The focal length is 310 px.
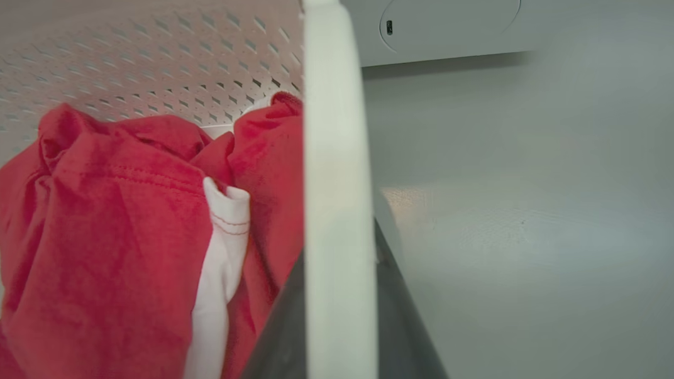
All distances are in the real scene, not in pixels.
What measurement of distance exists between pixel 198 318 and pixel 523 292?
17.3cm

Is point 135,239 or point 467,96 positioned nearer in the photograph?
point 135,239

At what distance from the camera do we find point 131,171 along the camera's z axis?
133mm

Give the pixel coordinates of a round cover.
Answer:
(450, 10)

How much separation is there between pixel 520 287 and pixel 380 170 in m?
0.111

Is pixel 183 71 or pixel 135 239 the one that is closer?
pixel 135 239

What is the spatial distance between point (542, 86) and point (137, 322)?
0.806 feet

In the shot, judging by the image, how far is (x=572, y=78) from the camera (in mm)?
184

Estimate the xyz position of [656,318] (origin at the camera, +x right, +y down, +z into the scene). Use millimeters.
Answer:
(173, 69, 147)

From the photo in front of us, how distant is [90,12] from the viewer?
152 mm

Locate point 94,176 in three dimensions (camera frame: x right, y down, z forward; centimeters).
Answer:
(-9.8, -0.5, 13.1)

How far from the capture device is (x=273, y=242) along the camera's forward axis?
0.411ft

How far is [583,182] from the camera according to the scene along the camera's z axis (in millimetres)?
172

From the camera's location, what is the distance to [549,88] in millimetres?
187

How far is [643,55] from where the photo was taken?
6.82 inches

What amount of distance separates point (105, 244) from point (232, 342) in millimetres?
67

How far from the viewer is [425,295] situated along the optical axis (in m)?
0.184
